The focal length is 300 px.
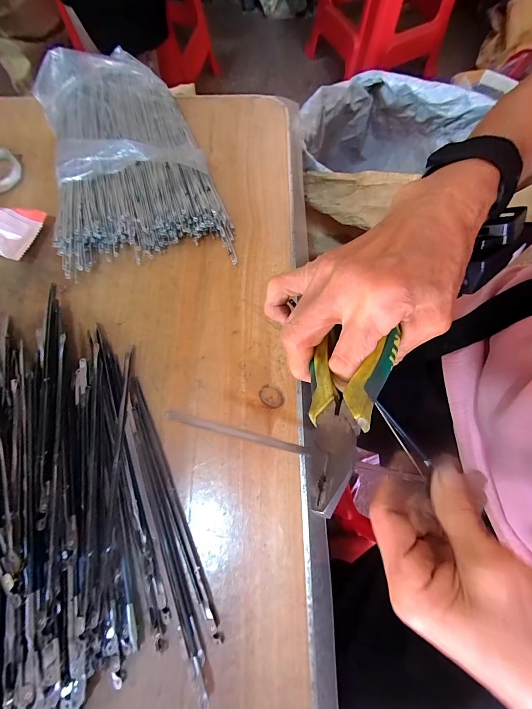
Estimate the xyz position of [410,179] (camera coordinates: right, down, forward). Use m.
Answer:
(0.173, -0.210, 0.363)

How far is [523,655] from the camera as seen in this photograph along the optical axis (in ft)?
0.430

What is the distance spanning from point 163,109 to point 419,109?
44.5 centimetres

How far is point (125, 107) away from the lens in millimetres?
305

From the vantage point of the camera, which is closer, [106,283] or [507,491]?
[507,491]

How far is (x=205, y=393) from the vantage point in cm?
24.3

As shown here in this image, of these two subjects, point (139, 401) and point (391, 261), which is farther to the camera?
point (139, 401)

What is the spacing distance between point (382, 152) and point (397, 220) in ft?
1.904

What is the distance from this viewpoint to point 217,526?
0.217 meters

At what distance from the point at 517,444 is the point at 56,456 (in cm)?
32.7

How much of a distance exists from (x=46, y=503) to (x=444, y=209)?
0.979 ft

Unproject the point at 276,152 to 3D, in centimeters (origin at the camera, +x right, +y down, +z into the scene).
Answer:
(1.1, -21.1, 31.5)

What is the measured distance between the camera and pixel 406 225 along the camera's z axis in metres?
0.178

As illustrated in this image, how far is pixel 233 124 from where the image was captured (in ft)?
1.062

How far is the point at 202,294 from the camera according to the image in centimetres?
26.9

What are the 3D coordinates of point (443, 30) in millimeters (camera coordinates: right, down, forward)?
(695, -1266, 1183)

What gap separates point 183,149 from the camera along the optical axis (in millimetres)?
290

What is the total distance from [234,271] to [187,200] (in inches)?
3.07

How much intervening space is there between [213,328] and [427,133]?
58.0cm

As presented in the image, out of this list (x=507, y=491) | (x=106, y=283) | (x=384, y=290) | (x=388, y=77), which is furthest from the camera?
(x=388, y=77)

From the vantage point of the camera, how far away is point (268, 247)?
0.930ft

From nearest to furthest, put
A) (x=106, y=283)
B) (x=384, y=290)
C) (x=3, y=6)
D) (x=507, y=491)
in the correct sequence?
(x=384, y=290) < (x=507, y=491) < (x=106, y=283) < (x=3, y=6)

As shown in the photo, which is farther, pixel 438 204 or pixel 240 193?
pixel 240 193
